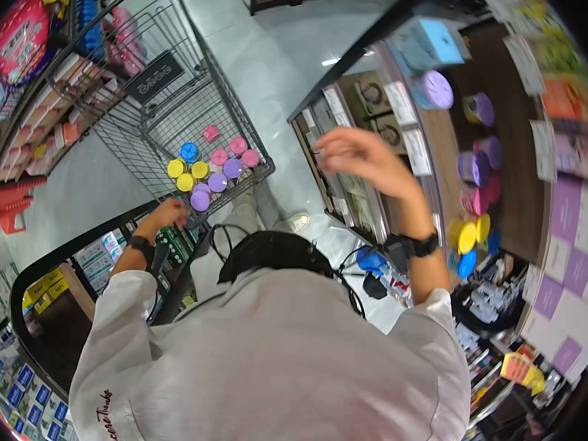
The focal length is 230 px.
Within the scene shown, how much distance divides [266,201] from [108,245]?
1.008 meters

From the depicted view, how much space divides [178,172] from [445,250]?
34.93 inches

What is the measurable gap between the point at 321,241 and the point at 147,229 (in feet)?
4.116

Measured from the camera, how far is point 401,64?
0.315 meters

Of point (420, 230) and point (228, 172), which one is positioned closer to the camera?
point (420, 230)

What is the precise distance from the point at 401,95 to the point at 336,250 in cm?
128.9

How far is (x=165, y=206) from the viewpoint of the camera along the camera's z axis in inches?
20.12

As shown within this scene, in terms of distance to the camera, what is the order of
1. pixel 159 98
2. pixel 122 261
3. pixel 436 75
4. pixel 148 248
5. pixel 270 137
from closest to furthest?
pixel 436 75 → pixel 122 261 → pixel 148 248 → pixel 159 98 → pixel 270 137

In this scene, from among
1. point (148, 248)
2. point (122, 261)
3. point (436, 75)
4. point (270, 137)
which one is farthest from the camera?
point (270, 137)

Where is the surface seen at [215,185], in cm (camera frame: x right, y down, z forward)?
(-30.9, -13.8, 84.6)

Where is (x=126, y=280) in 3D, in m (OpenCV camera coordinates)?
(-0.266, 0.096, 0.279)

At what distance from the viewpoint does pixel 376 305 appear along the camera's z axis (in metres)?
1.808

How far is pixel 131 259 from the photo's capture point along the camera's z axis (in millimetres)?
360

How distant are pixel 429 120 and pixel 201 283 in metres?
0.584

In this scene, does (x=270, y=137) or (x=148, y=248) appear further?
(x=270, y=137)

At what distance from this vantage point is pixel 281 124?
51.17 inches

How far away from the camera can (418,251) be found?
12.69 inches

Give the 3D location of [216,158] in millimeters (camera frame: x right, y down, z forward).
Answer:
(-295, -238, 813)

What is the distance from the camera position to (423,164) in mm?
388

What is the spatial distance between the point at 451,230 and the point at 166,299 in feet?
2.780

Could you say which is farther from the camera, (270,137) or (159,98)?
(270,137)

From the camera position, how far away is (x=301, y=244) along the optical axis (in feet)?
1.575

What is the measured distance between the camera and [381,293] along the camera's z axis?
1.089 meters
